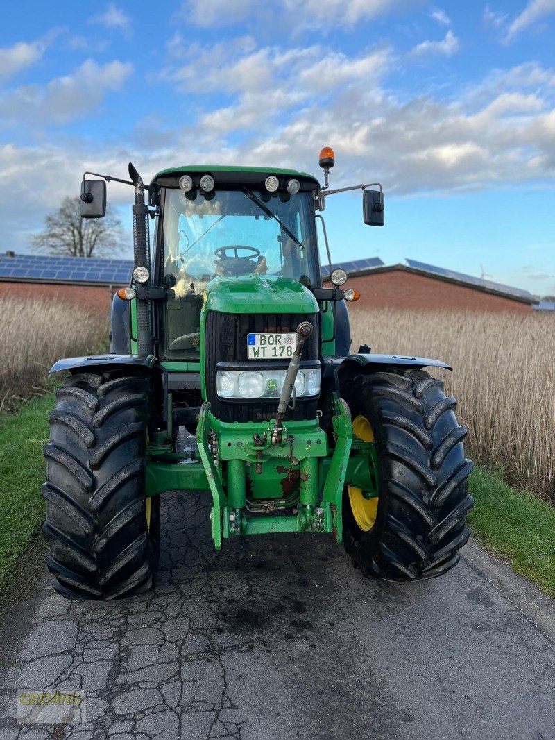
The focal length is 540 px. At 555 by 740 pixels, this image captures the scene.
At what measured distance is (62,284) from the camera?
2644 centimetres

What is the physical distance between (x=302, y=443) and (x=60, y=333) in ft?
34.3

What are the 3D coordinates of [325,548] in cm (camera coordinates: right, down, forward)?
(33, 122, 373)

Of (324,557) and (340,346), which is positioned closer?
(324,557)

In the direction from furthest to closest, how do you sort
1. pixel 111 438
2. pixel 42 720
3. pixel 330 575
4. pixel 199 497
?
pixel 199 497 → pixel 330 575 → pixel 111 438 → pixel 42 720

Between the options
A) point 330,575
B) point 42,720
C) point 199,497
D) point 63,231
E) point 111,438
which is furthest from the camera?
point 63,231

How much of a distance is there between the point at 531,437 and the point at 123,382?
3.97m

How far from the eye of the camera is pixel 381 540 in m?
2.89

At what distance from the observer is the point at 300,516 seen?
279 centimetres

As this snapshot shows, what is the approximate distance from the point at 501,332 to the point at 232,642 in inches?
310

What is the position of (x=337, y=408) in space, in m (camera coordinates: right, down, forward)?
(0.34, 0.22, 3.11)

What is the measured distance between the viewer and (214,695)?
235 cm

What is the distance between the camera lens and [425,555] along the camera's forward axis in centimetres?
279

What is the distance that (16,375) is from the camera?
898 centimetres

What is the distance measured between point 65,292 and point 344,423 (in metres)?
26.1

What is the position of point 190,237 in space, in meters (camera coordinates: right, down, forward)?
(-0.63, -0.95, 3.91)

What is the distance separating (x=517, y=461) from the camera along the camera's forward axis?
5.29 m

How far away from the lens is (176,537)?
3.88 metres

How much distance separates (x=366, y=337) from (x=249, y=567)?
30.6ft

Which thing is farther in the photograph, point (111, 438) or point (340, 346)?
point (340, 346)

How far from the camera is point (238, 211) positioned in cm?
388

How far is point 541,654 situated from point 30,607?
2.71m
